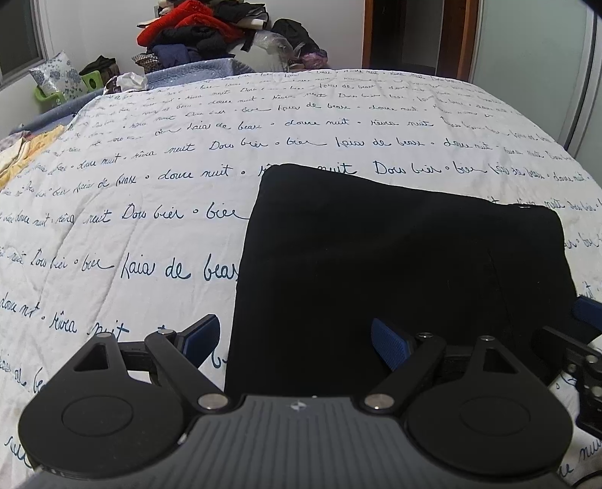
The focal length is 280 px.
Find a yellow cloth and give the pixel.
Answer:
(23, 158)

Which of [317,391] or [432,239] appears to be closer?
[317,391]

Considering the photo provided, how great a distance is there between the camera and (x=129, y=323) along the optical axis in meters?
0.179

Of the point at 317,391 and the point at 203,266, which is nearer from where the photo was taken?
the point at 317,391

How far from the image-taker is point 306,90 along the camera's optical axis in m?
0.511

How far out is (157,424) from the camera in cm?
4.6

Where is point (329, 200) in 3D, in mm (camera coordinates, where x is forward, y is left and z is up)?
(246, -25, 39)

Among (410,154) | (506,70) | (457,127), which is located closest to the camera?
(410,154)

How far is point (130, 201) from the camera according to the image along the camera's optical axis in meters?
0.281

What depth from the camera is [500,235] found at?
21.2cm

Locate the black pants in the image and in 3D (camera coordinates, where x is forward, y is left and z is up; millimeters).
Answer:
(399, 272), at (193, -70, -20)

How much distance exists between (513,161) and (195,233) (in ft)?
1.461

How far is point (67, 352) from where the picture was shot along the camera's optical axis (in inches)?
6.16

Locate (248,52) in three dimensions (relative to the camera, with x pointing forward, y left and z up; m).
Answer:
(1.605, 0.360, 1.344)

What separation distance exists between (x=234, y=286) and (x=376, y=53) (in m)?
3.001

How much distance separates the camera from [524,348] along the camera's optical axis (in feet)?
0.454

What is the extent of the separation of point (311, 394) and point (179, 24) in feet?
6.778

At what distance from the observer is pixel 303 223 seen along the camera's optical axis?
0.231m

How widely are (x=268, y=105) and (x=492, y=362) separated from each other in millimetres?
493
